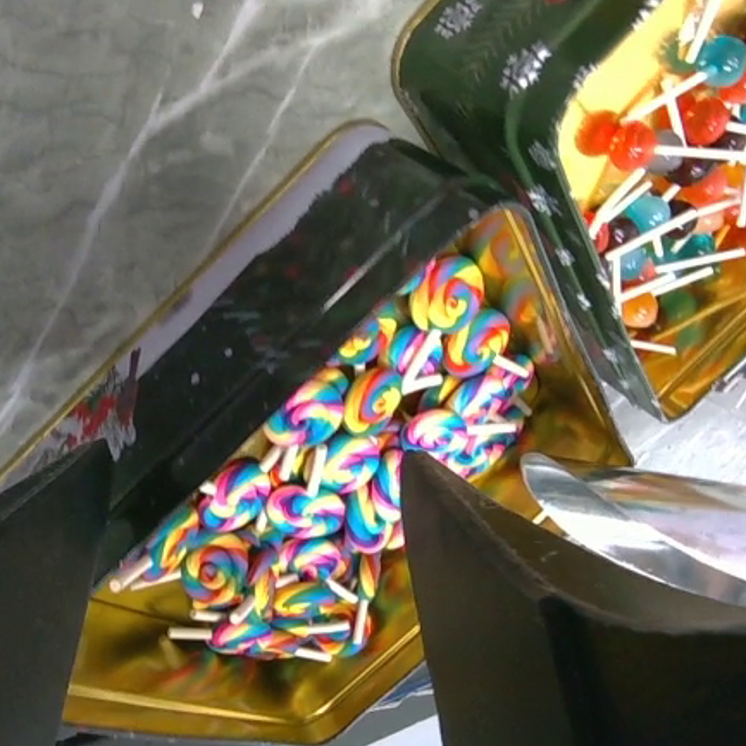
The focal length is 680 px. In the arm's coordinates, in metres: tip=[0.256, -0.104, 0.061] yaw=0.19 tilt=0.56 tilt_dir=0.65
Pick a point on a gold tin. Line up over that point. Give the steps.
Gold tin: at (147, 684)
Going straight down, the gripper lands at: (166, 342)
Error right in the image ≈ -0.029 m
Error up in the image ≈ -0.105 m
Image right, in the arm's axes = (cos(yaw), sin(yaw)) = (cos(0.19), sin(0.19)) = (0.982, 0.189)
Image up, in the arm's axes = (-sin(yaw), cos(yaw)) = (-0.189, 0.982)
Move = error right * image right + error up * image up = -0.029 * (0.982, 0.189) + (-0.105) * (-0.189, 0.982) = (-0.009, -0.109) m
Target = tip + move = (0.256, -0.104) + (-0.009, -0.109) = (0.247, -0.213) m
Length of the move = sqrt((-0.009)^2 + (-0.109)^2) = 0.109 m
Lined up before the move (within 0.02 m)? 0.109 >= 0.02, so no
